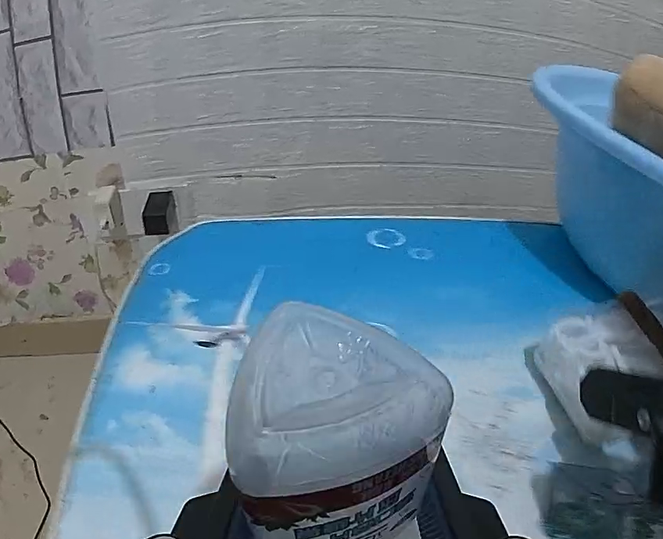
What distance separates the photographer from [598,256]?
0.761ft

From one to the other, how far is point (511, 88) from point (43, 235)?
2.643 feet

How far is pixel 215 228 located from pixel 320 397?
0.23 meters

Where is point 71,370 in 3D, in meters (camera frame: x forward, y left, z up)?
(0.869, 0.537, -0.193)

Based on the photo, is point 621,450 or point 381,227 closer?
point 621,450

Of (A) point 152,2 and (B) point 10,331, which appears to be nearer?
(A) point 152,2

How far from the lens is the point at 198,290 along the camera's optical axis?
238mm

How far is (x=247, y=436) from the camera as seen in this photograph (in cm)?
7.1

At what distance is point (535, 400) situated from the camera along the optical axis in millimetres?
183

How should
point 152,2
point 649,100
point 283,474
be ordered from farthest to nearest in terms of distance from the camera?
1. point 152,2
2. point 649,100
3. point 283,474

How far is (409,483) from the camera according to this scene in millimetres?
81

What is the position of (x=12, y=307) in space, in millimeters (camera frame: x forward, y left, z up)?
(822, 652, -55)

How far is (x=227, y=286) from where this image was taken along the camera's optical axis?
240mm

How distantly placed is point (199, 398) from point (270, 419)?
4.89 inches

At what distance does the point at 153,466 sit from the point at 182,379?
0.141 ft

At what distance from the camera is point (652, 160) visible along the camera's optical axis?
0.16 meters

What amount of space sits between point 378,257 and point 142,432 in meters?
0.15

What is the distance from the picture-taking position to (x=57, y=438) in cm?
75.2

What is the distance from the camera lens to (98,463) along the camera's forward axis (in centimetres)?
15.6

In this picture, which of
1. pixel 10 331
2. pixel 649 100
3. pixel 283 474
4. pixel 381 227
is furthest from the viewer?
pixel 10 331

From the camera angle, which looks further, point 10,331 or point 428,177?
point 10,331

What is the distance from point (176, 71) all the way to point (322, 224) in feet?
1.49

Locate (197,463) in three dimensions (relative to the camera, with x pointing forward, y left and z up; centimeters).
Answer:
(15.9, 4.9, -6.9)
